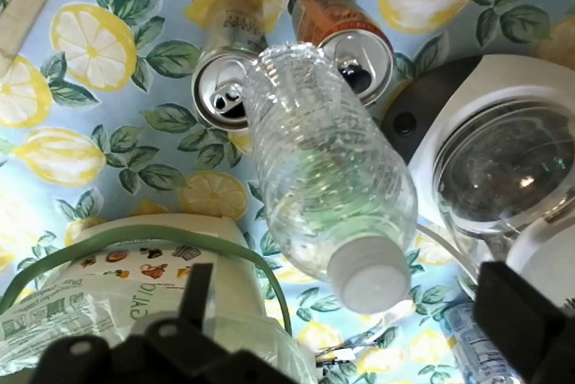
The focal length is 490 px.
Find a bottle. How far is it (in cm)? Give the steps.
Pixel: (326, 157)
Edge pixels: (262, 192), (404, 163)
Apparent size = √((404 - 262)² + (192 - 163)²) = 145 px
Physical size ≈ 6.2 cm
Distance = focal length · physical size / apparent size = 490 · 6.2 / 145 = 21.0 cm
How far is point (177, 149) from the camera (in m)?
0.518
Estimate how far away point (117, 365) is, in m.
0.109
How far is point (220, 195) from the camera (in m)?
0.553
